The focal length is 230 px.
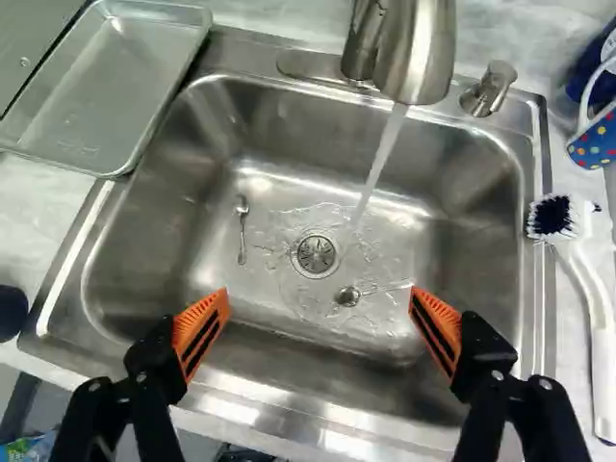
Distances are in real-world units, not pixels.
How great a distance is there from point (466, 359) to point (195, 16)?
0.578 m

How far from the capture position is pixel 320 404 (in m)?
0.259

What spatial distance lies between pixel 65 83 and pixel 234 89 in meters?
0.270

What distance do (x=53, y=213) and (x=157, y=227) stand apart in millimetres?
124

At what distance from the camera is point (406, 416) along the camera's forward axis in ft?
0.864

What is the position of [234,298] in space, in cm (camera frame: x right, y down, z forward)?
(-17.9, 11.9, 49.4)

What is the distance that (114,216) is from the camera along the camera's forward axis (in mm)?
312

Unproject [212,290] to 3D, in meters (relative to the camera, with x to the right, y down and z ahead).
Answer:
(-0.227, 0.101, 0.494)

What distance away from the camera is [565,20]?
29.0cm

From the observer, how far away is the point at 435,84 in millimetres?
145

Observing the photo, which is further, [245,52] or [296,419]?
[245,52]

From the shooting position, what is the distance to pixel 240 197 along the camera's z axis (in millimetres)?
532

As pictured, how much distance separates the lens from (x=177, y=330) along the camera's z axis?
5.05 inches

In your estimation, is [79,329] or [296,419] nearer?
[296,419]

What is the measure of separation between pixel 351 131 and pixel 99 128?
0.388m

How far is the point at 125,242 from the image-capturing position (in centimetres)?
32.8

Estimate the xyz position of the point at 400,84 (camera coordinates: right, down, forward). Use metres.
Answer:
(0.053, -0.102, 0.147)

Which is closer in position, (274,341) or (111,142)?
(111,142)

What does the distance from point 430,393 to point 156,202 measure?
0.497 m

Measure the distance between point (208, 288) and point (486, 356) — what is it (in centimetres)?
49.9

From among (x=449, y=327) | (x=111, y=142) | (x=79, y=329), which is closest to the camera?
(x=449, y=327)

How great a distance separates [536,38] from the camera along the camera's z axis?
0.317m

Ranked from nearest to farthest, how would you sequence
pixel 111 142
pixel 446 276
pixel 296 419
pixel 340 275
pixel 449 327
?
pixel 449 327 → pixel 296 419 → pixel 111 142 → pixel 446 276 → pixel 340 275
